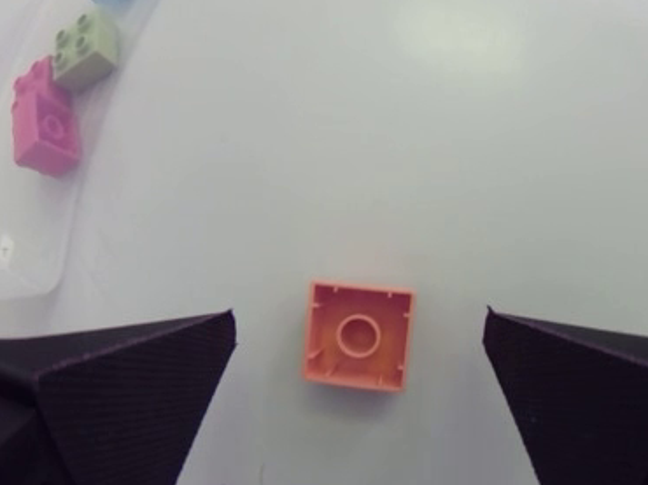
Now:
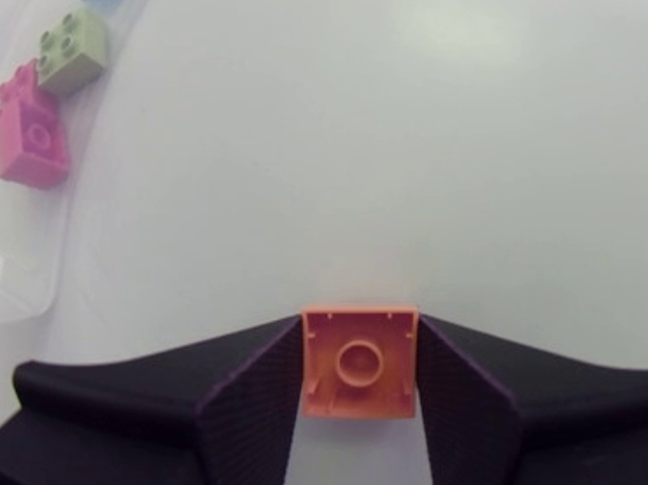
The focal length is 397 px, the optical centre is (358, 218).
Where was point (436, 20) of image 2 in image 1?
[420, 25]
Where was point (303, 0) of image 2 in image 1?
[299, 7]
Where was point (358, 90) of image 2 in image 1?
[346, 88]
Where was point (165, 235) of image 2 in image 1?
[168, 218]
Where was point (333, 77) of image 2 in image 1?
[324, 77]
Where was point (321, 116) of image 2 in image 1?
[312, 112]
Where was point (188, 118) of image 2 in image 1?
[192, 112]
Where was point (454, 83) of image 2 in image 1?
[434, 82]
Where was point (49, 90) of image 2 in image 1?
[63, 85]
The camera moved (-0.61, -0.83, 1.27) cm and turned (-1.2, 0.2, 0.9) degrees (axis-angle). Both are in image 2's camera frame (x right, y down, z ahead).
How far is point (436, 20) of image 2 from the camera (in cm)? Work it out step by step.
In image 1: (420, 25)
Lens distortion: too large to triangulate
Depth by eye: about 13.7 cm
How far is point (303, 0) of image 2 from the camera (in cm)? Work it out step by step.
In image 1: (299, 7)
Lens distortion: too large to triangulate
Depth by eye: about 14.3 cm
